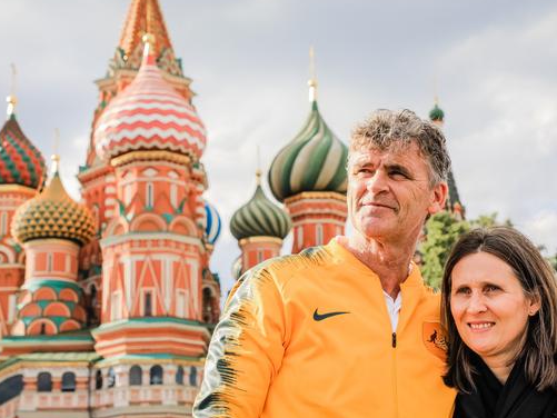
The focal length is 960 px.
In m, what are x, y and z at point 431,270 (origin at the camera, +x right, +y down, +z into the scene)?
(3.38, 1.36, 21.23)

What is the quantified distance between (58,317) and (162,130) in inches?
284

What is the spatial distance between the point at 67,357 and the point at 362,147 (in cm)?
2786

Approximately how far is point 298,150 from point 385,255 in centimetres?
3548

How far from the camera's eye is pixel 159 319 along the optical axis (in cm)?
2937

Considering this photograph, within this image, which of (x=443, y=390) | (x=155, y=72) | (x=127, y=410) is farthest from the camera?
(x=155, y=72)

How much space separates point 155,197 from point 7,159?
35.8 feet

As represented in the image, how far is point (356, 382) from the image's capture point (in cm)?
320

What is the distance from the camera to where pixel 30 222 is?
111ft

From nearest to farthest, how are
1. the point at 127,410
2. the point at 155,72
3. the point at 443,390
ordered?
the point at 443,390
the point at 127,410
the point at 155,72

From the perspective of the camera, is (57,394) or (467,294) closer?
(467,294)

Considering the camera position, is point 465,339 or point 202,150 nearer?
point 465,339

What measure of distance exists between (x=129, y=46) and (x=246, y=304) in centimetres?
3666

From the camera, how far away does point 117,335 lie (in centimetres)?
2942

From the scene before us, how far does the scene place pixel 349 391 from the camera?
3.18 m

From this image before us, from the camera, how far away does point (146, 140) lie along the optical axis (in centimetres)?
3137

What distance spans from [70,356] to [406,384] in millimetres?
27961

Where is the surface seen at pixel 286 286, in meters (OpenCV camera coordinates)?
(0.03, 0.27, 3.35)

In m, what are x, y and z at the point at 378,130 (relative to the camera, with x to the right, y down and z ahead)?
(0.36, -0.28, 3.42)

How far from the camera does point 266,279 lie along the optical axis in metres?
3.38

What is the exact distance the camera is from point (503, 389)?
343 cm

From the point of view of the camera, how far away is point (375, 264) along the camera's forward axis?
11.5 ft

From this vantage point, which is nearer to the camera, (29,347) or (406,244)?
(406,244)
